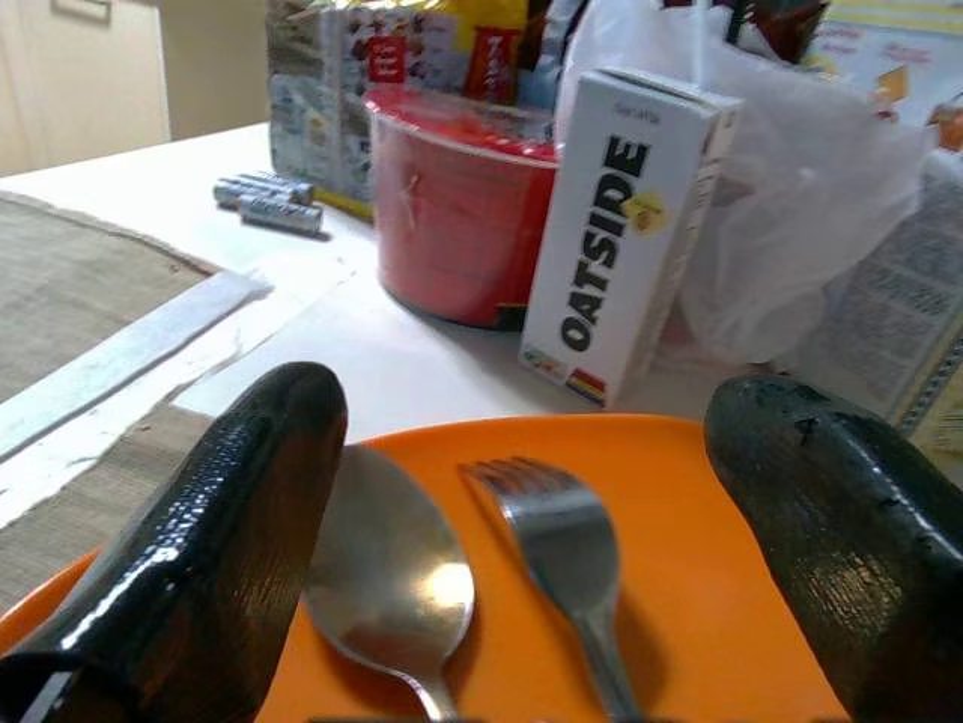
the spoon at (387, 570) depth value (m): 0.14
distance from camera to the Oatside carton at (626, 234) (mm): 198
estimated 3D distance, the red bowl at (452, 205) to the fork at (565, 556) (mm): 150
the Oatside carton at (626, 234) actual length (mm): 110
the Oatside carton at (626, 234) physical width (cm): 5
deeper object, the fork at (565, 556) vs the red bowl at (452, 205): red bowl
